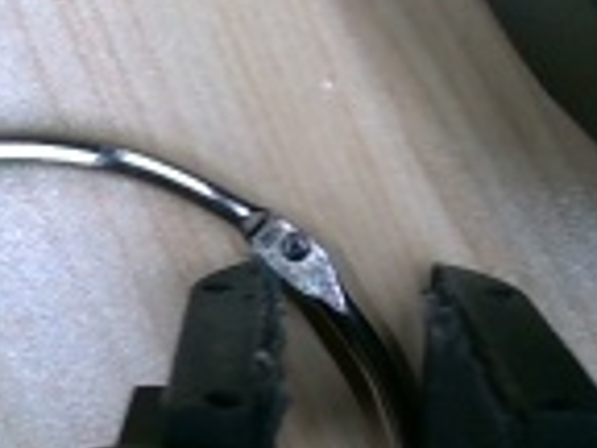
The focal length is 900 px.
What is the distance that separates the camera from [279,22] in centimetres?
10.7

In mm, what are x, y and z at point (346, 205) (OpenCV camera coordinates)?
(6, -2, 110)

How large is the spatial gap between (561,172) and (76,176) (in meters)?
0.058

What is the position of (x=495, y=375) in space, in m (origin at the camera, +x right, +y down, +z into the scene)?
(0.017, 0.013, 0.076)

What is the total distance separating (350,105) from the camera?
109mm

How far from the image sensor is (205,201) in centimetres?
10.8

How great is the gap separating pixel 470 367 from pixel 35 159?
0.191 feet

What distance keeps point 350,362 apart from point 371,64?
36 millimetres

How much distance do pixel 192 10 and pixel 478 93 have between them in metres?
0.035

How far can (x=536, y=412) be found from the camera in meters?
0.070

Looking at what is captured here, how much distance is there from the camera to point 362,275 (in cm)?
11.2

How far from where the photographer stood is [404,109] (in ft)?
0.358

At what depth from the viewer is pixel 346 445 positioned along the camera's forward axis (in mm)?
115

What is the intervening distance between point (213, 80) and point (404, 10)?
24 mm

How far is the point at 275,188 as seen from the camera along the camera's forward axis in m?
0.110

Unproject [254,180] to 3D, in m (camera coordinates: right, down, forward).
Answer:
(-0.005, -0.005, 0.110)

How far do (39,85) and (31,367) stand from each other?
3.5 centimetres

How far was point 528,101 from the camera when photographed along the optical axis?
4.30 inches
